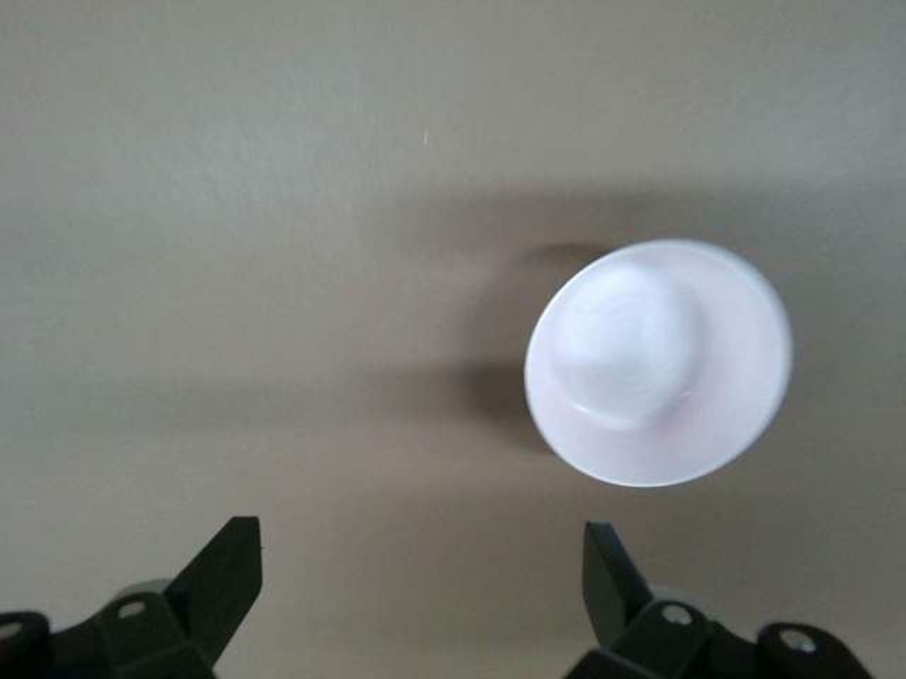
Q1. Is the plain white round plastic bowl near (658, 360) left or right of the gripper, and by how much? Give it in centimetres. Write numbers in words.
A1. Right by twelve centimetres.

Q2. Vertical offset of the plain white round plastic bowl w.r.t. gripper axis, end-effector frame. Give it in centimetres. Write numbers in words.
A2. Up by four centimetres.

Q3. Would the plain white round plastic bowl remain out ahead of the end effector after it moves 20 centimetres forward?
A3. No.

